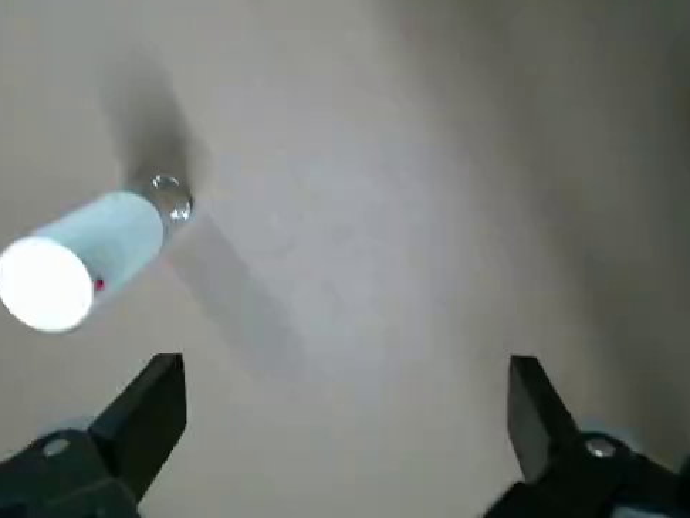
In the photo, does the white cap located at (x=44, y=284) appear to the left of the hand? Yes.
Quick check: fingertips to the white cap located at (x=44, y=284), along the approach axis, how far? 172 millimeters.
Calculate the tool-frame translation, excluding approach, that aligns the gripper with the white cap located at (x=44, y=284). Left by 200 millimeters, down by 32 millimeters.
